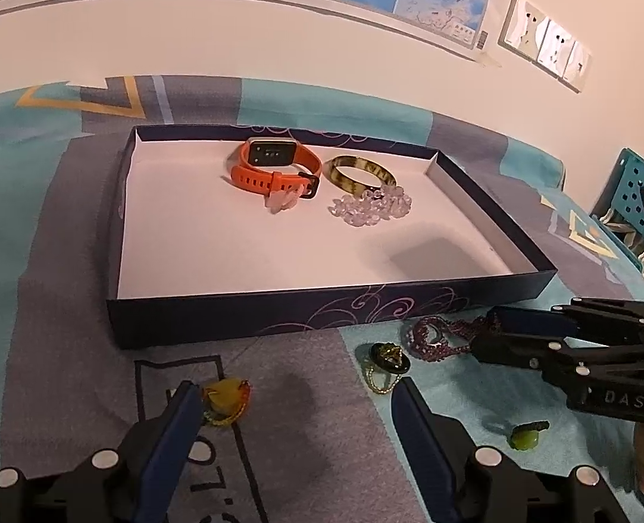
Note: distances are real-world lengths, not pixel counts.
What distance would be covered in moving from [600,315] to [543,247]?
0.624ft

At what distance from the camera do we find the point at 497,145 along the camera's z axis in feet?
1.705

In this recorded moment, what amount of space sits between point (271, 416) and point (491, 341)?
0.400ft

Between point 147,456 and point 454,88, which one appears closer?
point 147,456

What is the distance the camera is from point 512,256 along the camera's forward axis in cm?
28.7

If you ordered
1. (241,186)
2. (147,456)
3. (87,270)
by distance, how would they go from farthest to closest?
(241,186) > (87,270) > (147,456)

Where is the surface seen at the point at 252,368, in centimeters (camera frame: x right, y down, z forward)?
(-3.1, 4.8, 15.6)

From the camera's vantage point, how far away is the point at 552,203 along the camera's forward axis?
0.473m

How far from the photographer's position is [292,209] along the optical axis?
258 millimetres

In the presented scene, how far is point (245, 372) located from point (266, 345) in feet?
0.061

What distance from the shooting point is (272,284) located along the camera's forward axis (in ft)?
0.651

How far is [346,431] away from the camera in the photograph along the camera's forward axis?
145 mm

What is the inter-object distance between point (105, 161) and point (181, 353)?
194 millimetres

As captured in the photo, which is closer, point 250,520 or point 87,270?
point 250,520

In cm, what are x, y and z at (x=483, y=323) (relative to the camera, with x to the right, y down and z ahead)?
(10.4, 3.8, 21.8)

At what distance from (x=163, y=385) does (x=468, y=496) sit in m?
0.124

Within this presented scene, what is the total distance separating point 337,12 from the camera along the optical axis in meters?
0.340

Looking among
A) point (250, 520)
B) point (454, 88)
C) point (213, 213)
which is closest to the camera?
point (250, 520)

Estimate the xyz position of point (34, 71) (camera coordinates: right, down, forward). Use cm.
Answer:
(-29.1, -20.9, 25.4)

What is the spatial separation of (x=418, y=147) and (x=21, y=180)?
0.369 meters

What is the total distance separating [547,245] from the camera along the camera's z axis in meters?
0.349

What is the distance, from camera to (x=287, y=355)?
16.7 centimetres
